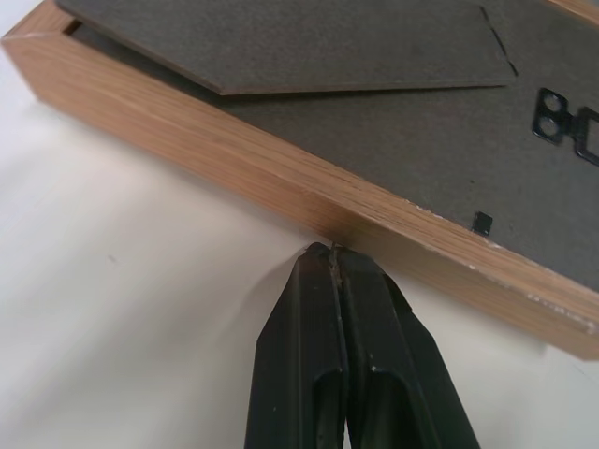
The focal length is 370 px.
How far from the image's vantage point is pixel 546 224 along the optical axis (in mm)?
98

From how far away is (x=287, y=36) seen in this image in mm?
93

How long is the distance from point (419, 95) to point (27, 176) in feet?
0.352

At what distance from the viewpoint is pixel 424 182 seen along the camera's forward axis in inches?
3.63

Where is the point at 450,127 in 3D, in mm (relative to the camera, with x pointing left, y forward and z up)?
(-42, 102, 27)

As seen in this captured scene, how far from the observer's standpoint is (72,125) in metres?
0.100

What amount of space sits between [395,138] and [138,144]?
6.6 cm

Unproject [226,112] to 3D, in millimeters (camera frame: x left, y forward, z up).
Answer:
(16, 83, 26)

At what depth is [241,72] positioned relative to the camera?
3.33 inches

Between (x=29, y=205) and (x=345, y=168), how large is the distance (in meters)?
0.081

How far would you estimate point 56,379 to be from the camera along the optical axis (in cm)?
8.3

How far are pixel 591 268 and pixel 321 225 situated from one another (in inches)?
2.80

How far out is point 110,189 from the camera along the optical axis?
9.8 cm

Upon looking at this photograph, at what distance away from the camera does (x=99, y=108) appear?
0.086 meters

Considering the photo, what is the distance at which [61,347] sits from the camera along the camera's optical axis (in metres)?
0.085

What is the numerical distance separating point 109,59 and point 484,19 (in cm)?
11.8

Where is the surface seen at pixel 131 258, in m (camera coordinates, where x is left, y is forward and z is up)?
(0.043, 0.094, -0.008)

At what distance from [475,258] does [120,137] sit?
0.307 feet
